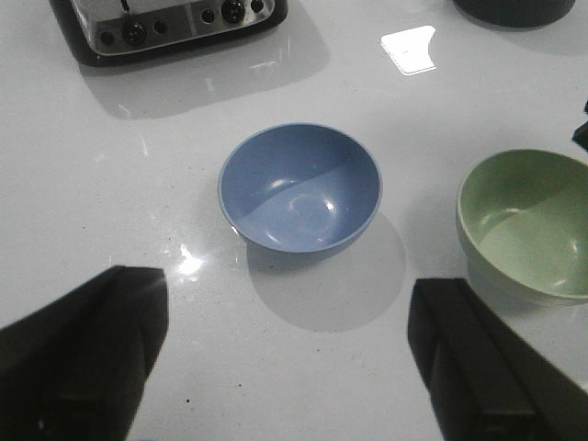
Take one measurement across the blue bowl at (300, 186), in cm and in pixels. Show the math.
Actual span: about 13.2 cm
Opposite edges: (219, 188), (381, 188)
Apparent span = 381 - 219 = 162 px
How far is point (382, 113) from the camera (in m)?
0.490
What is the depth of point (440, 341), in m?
0.088
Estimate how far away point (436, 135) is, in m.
0.467
